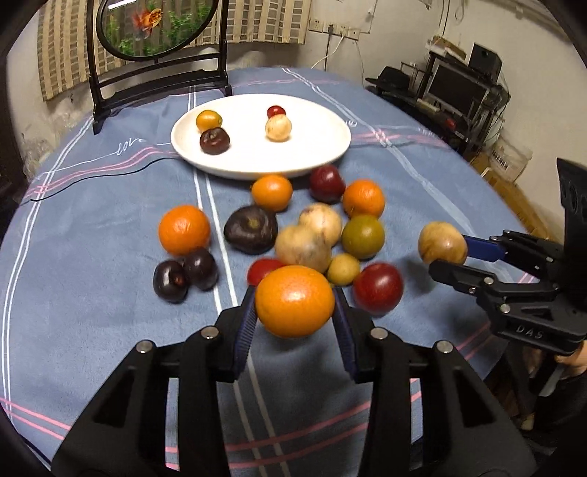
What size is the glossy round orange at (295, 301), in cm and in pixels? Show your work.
True span ≈ 3.8 cm
Opposite edges: (255, 301), (334, 301)
Apparent span = 334 - 255 = 79 px
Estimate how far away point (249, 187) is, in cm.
24.2
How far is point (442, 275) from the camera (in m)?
0.14
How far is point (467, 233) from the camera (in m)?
0.24
